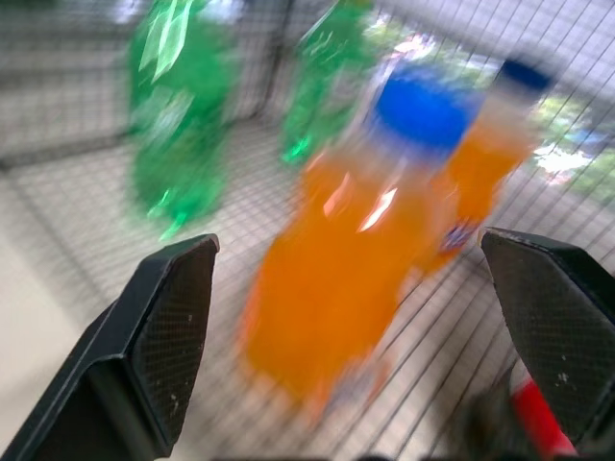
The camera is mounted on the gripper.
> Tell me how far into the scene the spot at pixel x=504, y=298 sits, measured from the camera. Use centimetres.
9.3
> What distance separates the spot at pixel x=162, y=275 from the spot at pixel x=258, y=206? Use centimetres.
24.3
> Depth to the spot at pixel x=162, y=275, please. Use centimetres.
7.2
